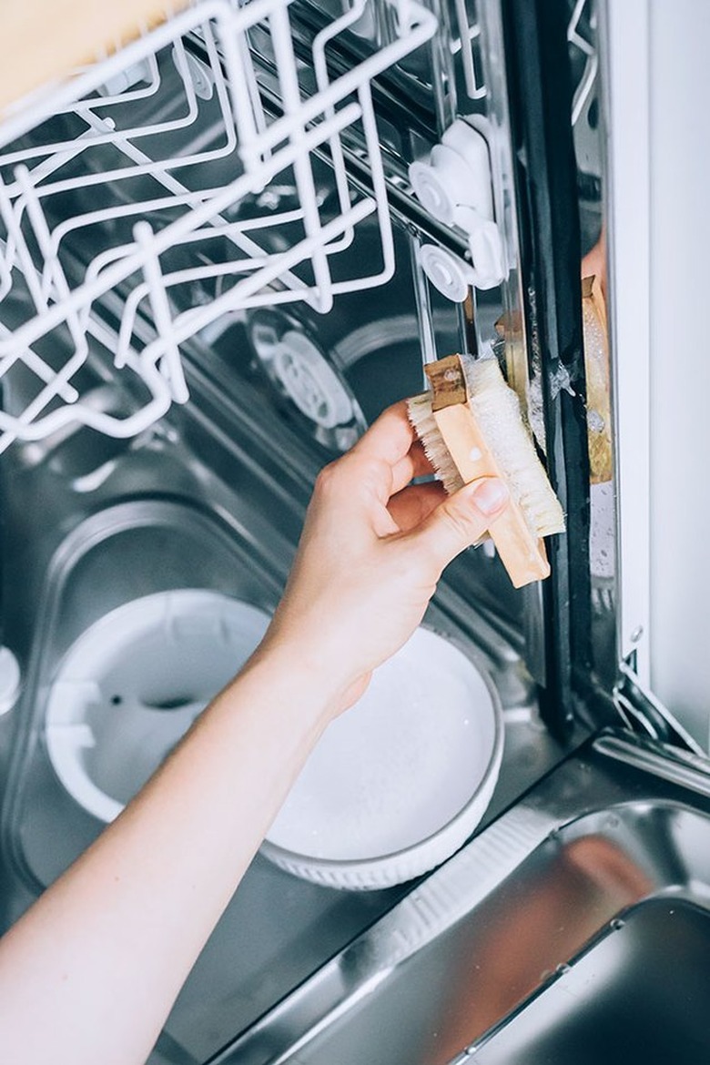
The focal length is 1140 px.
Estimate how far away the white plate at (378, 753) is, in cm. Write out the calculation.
Opposite edges: (454, 643), (309, 883)
True span ≈ 21.3 cm
Apparent span = √((454 - 309)² + (883 - 643)²) = 280 px
Distance = focal length × true span / apparent span = 1140 × 21.3 / 280 = 86.7 cm
